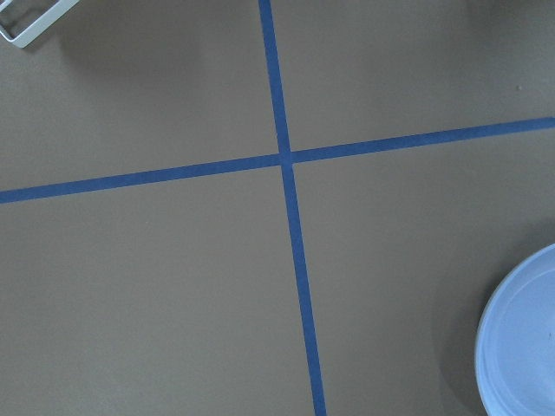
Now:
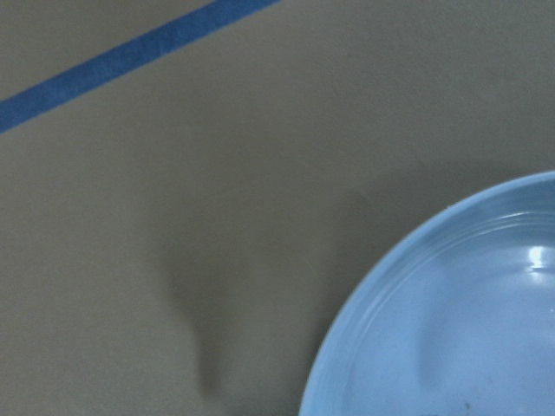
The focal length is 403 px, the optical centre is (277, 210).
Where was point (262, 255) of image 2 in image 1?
[479, 233]
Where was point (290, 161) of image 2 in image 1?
[505, 198]
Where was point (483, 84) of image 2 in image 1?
out of view
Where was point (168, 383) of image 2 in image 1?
[421, 274]
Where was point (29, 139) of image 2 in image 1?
[407, 154]
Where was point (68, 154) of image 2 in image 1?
[419, 165]
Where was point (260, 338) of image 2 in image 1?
[466, 269]
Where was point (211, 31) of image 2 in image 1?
[492, 135]
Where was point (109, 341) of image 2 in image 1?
[405, 247]
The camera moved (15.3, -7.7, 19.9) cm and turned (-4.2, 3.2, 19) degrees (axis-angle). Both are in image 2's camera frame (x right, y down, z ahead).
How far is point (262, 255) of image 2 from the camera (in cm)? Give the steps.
Same point in image 1: (479, 233)
Lens distortion: small
Corrected for the turn = (479, 233) rotated by (4.2, -3.2, -19) degrees = (445, 142)
Parallax in x = 445 - 262 = 183 px
Pixels from centre = 445 - 277 = 168 px
Depth = (focal length * move right - pixels from centre * move ahead) / parallax = (403 * 15.3 - 168 * 19.9) / 183 = (6165.9 - 3343.2) / 183 = 2822.7 / 183 = 15.4 cm
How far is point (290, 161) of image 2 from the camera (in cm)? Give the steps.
Same point in image 1: (505, 198)
Lens distortion: small
Corrected for the turn = (505, 198) rotated by (4.2, -3.2, -19) degrees = (458, 101)
Parallax in x = 458 - 290 = 168 px
Pixels from centre = 458 - 277 = 181 px
Depth = (focal length * move right - pixels from centre * move ahead) / parallax = (403 * 15.3 - 181 * 19.9) / 168 = (6165.9 - 3601.9) / 168 = 2564 / 168 = 15.3 cm
